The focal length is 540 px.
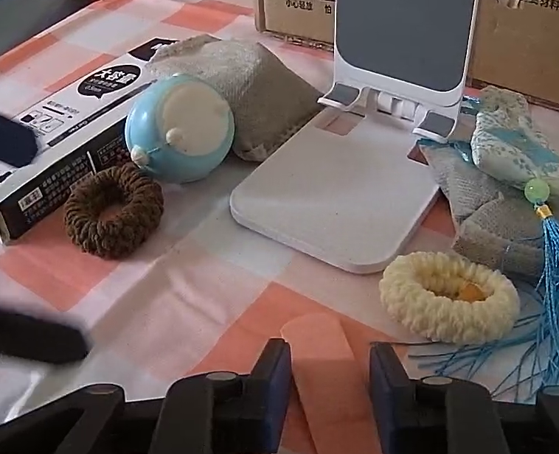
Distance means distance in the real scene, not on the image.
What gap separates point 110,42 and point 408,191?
26.2cm

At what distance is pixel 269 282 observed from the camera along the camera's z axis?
0.20 meters

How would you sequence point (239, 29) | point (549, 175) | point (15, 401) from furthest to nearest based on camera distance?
point (239, 29) → point (549, 175) → point (15, 401)

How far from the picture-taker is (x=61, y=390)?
165mm

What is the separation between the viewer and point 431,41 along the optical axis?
217 mm

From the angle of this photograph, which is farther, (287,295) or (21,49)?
(21,49)

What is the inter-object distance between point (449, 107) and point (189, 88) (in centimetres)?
11.3

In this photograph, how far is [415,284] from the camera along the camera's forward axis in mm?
173

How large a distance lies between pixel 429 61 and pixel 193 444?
196 millimetres

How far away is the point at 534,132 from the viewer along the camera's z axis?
22.1 cm

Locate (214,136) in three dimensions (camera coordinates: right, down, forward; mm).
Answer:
(-27, -37, 224)

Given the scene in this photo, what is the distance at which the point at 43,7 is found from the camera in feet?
2.27

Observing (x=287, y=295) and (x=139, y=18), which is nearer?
(x=287, y=295)

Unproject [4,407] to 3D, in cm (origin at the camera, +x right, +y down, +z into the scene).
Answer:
(-9.3, 6.0, 16.1)

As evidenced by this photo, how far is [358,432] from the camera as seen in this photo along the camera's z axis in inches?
5.89

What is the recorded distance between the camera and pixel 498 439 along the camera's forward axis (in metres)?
0.07

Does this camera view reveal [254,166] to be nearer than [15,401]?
No

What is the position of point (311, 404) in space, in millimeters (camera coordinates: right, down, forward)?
(9, 53, 158)

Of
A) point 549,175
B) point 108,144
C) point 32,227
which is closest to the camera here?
point 549,175

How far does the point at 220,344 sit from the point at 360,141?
0.401 ft

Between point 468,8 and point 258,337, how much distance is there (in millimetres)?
149

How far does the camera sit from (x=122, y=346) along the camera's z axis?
7.02 inches

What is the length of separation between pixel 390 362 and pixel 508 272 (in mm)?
84
